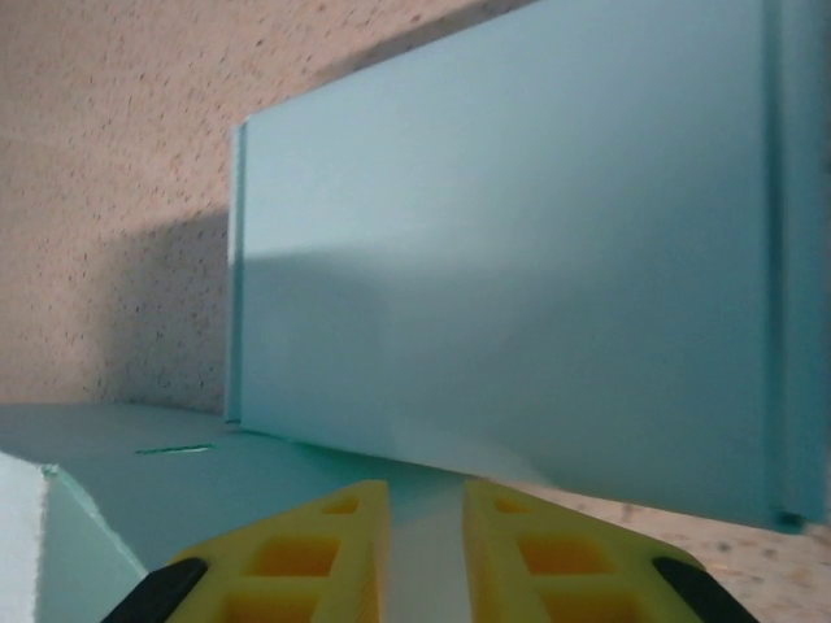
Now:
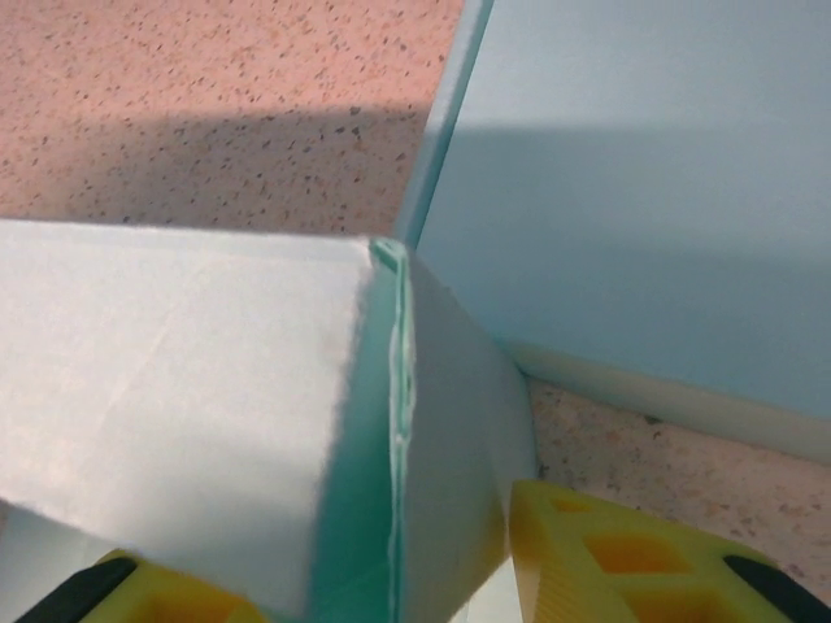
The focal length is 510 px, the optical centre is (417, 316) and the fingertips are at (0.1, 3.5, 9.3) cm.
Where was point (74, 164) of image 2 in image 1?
[103, 272]
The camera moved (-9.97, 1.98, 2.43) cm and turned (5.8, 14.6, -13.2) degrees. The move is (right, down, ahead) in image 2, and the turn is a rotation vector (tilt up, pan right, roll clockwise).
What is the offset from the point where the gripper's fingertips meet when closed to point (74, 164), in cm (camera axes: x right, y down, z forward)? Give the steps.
In image 1: (103, 272)
Lens distortion: small
Without the rotation = (103, 272) rotated by (-5.8, -14.6, 13.2) degrees = (-90, 217)
Parallax in x = -90 − 74 = -164 px
Pixels from centre = -90 − 417 = -507 px
Depth = (focal length × move right − pixels from centre × move ahead) ÷ parallax = (510 × (-9.97) − (-507) × 2.43) ÷ (-164) = (-5084.7 − (-1232.01)) ÷ (-164) = -3852.69 ÷ (-164) = 23.5 cm
Right of the camera ≈ -16.0 cm
Down from the camera ≈ -7.1 cm
Offset = (right, down, depth) − fingertips = (-16.0, -7.1, 23.5) − (0.1, 3.5, 9.3) = (-16.1, -10.6, 14.2) cm
Between the fingers? no
